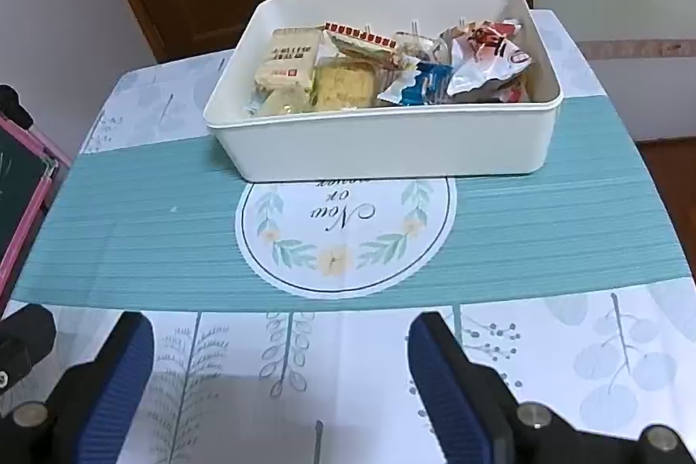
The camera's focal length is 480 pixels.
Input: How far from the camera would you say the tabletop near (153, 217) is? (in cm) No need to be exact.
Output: 49 centimeters
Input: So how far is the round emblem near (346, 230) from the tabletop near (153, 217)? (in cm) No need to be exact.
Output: 21 centimeters
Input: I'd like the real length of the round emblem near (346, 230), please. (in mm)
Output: 186 millimeters
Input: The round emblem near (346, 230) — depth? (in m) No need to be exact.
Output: 0.41 meters
